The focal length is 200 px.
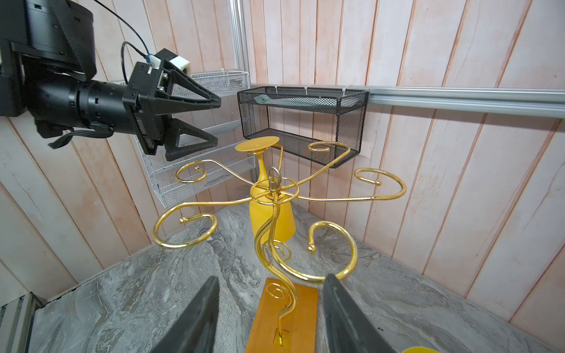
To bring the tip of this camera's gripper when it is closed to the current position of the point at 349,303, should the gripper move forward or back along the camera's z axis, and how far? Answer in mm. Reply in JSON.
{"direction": "back", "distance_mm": 21}

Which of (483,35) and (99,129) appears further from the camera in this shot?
(483,35)

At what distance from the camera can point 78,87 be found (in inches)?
8.89

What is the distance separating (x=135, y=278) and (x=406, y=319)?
2.113ft

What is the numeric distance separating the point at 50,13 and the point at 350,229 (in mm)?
709

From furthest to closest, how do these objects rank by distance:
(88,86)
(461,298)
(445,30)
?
(461,298) > (445,30) > (88,86)

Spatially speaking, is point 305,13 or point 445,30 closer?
point 445,30

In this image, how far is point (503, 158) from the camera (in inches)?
13.30

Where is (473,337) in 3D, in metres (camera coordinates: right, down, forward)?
(0.373, 0.280, 0.363)

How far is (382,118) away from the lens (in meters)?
0.464

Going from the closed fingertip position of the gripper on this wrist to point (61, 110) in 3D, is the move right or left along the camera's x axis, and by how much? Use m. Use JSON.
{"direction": "left", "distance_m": 0.236}

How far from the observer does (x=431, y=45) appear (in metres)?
0.363

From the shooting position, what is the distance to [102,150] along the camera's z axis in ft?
1.765

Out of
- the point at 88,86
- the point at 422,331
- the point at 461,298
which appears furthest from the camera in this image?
the point at 461,298

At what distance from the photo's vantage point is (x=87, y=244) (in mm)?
578

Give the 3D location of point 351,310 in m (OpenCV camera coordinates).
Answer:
(0.029, 0.046, 0.072)

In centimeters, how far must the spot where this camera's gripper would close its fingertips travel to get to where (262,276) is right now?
44.9

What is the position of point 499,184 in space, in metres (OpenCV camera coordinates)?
(0.408, 0.016, 0.351)

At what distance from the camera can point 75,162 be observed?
1.671 feet

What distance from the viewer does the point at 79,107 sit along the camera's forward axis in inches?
8.90

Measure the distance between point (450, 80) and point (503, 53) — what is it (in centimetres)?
6.4

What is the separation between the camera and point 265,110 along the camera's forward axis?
0.700 meters

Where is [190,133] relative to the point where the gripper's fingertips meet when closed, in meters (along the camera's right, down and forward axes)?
(-0.122, -0.108, 0.204)

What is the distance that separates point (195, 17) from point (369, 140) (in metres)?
0.618

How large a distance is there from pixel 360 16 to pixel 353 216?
47.6cm

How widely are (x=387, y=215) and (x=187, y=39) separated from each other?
2.480 feet

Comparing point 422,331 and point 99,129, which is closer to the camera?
point 99,129
